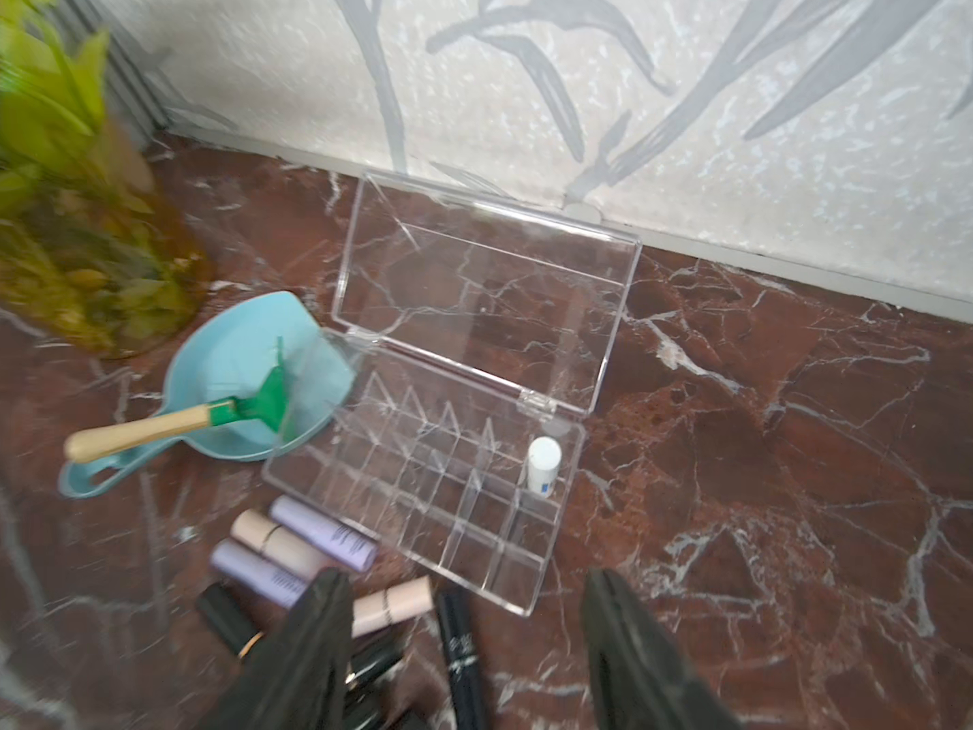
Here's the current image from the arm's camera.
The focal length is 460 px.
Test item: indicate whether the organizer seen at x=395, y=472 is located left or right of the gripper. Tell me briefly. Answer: Left, judging by the image.
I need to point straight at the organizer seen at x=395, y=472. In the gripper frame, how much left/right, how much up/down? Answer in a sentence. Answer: It's 0.054m to the left and 0.161m down in the gripper's frame.
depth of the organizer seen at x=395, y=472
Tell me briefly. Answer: Estimated at 0.348m.
